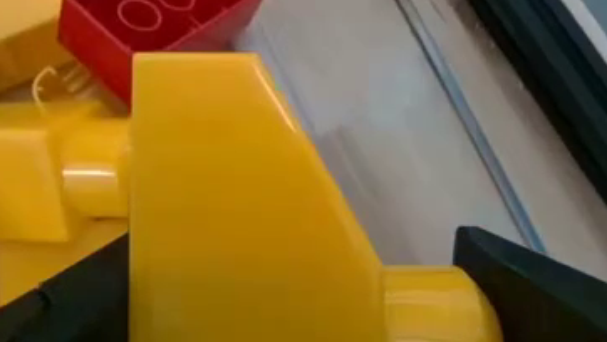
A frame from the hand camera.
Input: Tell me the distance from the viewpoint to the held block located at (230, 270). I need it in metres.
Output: 0.078 m
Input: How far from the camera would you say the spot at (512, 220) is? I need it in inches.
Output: 8.3 in
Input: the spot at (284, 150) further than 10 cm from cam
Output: No
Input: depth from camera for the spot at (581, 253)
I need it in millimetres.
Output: 213 mm
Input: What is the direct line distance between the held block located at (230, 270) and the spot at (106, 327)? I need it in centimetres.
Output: 1.8 cm
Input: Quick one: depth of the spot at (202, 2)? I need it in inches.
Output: 6.8 in
